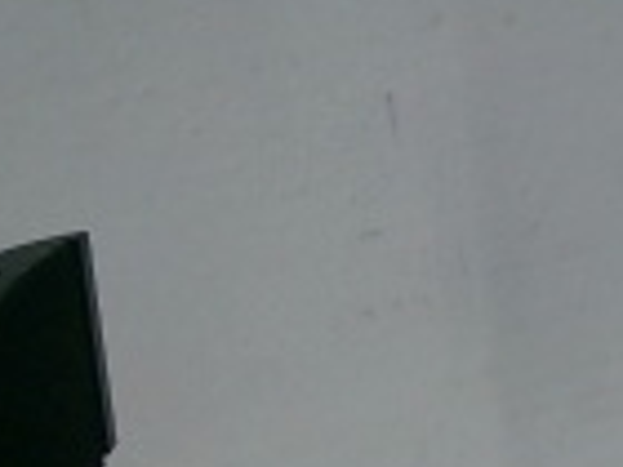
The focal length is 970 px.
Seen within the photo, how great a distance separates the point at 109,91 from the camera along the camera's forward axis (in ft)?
0.973

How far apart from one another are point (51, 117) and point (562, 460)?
210mm

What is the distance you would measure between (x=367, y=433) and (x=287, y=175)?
9.8cm

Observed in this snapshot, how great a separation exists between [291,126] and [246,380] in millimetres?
89

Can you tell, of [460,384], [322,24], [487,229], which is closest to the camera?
[322,24]

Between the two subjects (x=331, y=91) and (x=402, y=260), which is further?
(x=402, y=260)

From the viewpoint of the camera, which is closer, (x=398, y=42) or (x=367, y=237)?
(x=398, y=42)

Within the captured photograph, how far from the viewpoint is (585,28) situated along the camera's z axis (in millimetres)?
288

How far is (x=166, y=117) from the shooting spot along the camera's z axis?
0.982 ft

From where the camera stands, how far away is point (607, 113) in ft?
0.978

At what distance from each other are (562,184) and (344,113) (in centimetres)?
7.4

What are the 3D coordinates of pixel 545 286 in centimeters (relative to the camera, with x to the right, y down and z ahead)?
(7.9, 1.8, 32.0)

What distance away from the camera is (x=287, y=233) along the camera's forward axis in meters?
0.313

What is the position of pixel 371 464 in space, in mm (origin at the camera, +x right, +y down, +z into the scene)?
(22, 82, 345)

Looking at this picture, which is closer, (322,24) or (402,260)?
(322,24)

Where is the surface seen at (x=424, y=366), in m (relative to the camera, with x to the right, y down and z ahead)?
(0.040, 0.046, 0.330)

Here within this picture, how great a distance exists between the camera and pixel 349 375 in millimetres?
332

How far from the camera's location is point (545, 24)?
0.288m

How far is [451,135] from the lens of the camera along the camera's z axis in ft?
0.987

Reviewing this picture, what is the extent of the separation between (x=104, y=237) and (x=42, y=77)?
5.2 centimetres

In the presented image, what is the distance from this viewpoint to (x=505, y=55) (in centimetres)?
29.2

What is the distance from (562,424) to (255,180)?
0.141m

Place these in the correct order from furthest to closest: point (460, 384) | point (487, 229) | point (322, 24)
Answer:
point (460, 384) → point (487, 229) → point (322, 24)
